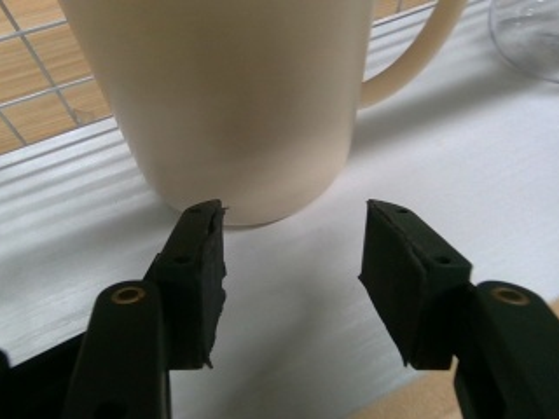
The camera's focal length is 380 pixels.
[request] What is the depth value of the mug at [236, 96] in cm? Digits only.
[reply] 9.1
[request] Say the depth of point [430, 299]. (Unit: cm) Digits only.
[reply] 7.2
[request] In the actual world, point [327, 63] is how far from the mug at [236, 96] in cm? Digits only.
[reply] 2.4
